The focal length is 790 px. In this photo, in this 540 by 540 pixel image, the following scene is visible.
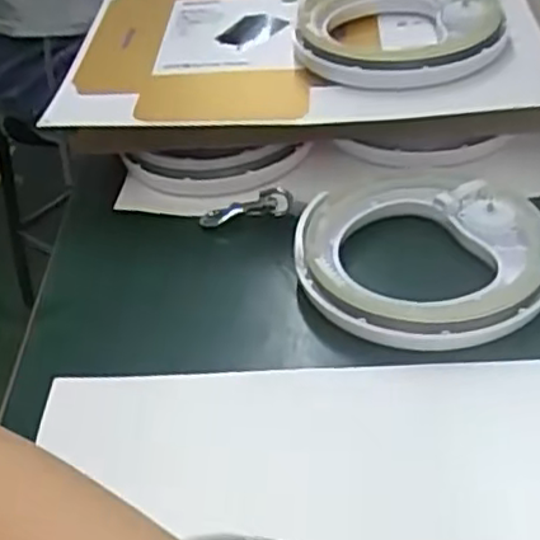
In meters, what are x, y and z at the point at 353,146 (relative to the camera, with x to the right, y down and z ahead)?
(0.052, -0.076, 0.499)

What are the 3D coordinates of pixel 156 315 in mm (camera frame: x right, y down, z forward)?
(-62, 25, 430)

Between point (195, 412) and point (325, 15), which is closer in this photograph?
point (195, 412)

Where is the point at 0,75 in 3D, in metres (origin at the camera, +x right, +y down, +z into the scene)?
(-0.403, -0.290, 1.174)

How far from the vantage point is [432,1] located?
0.53m

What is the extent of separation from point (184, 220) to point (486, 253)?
0.18 metres

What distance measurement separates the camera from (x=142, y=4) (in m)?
0.61

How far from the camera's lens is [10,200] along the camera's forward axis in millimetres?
1565

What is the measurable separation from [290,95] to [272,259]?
0.390 feet

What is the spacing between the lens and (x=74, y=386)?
38.8cm

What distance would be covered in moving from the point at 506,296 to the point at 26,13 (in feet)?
2.91

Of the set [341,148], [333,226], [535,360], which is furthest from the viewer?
[341,148]

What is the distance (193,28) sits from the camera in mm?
574

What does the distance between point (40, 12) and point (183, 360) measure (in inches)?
32.04

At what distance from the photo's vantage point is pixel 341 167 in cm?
50.4

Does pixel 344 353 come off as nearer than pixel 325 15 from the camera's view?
Yes

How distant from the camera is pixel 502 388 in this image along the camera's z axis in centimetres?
37.2

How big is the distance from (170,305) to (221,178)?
9.7 centimetres

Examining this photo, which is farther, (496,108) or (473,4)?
(473,4)

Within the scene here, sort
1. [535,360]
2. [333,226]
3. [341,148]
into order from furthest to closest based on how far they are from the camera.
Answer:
[341,148] → [333,226] → [535,360]

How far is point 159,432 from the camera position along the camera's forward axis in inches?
15.70

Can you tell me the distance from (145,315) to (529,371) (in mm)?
199

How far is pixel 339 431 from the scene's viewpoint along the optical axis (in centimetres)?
38.9
